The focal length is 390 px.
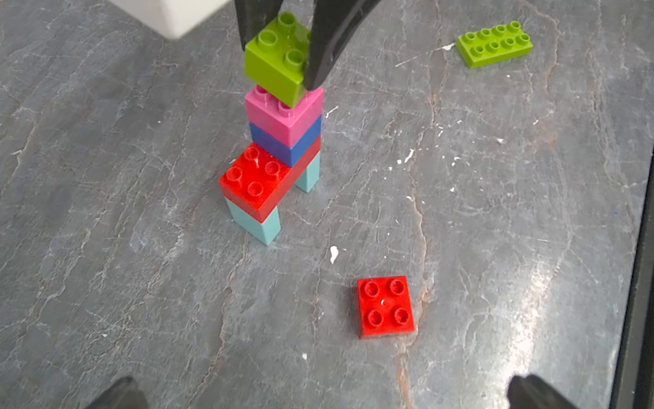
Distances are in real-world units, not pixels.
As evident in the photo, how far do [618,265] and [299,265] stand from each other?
228mm

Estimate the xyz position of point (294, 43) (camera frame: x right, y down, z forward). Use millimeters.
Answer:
(-16, -74, 185)

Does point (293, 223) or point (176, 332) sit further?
point (293, 223)

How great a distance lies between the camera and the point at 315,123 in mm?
231

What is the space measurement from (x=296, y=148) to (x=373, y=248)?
0.095m

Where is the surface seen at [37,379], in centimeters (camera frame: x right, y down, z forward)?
(-17.3, 9.7, 24.0)

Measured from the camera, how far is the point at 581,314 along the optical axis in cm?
26.7

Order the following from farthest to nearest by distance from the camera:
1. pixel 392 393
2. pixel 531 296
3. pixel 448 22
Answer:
pixel 448 22
pixel 531 296
pixel 392 393

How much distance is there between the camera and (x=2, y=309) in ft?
0.832

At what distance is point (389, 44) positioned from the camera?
1.174ft

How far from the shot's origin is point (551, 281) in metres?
0.275

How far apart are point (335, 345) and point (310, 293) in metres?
0.034

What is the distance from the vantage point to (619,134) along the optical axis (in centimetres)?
32.7

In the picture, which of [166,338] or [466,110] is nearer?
[166,338]

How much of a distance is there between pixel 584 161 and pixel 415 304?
185 mm

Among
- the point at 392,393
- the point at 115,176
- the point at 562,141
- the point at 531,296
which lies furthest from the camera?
the point at 562,141

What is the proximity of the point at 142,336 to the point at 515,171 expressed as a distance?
0.291 metres

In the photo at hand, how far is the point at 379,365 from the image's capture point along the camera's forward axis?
250mm

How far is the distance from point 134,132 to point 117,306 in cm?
12.8

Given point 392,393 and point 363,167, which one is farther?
point 363,167

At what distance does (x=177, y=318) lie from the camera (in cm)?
25.6

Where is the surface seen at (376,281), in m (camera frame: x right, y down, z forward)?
(0.031, 0.045, 0.251)

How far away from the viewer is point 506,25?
359 mm
